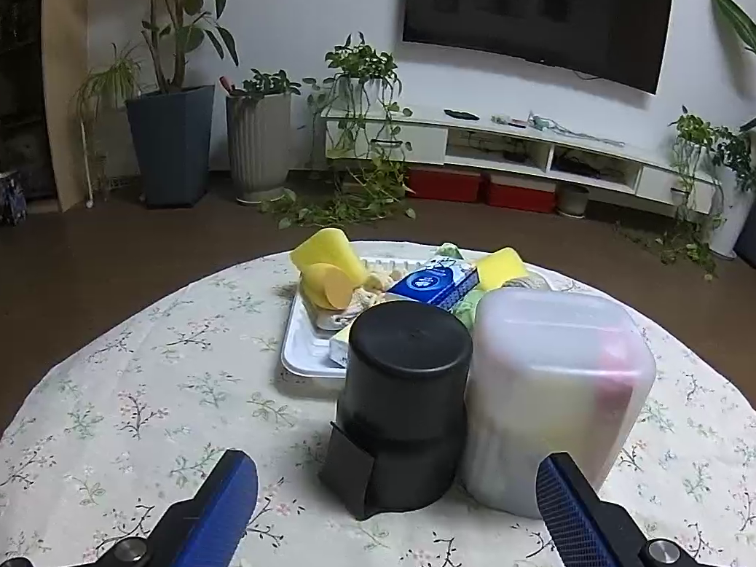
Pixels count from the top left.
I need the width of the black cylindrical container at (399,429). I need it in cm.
Approx. 8 cm.
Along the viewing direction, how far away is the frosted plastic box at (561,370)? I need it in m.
Approx. 0.22 m.
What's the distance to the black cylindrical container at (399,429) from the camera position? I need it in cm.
Approx. 24 cm.
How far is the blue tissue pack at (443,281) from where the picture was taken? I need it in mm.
Approx. 392 mm.
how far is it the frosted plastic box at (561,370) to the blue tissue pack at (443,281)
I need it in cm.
Approx. 19 cm.
